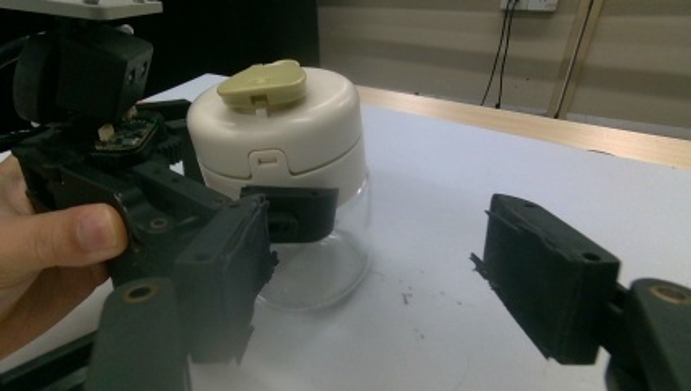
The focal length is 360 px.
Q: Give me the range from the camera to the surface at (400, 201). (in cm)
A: 27.3 cm
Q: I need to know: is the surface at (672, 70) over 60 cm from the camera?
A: yep
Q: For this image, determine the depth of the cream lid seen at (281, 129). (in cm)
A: 13.4 cm
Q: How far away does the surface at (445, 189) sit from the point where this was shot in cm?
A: 28.1 cm
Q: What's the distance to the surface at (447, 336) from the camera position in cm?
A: 18.2 cm
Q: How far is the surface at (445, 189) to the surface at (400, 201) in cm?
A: 3.9 cm
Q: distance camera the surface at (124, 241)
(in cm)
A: 12.0 cm
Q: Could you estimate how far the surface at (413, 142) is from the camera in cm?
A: 34.4 cm
